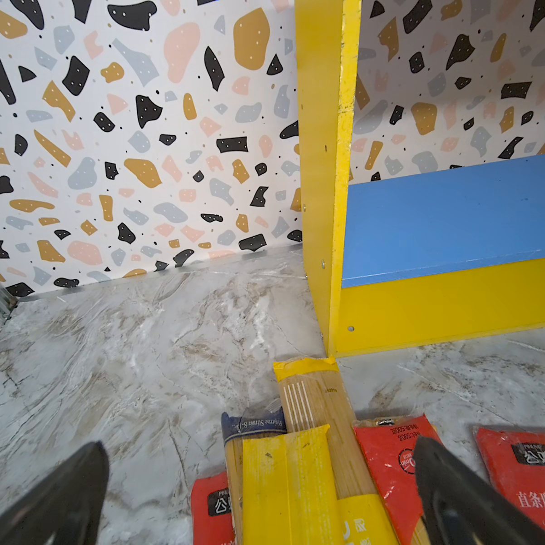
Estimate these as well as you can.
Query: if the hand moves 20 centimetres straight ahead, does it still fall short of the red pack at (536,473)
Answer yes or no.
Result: no
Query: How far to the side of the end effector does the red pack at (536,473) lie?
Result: 26.8 centimetres to the right
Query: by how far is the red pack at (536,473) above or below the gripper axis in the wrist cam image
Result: 19.4 centimetres down
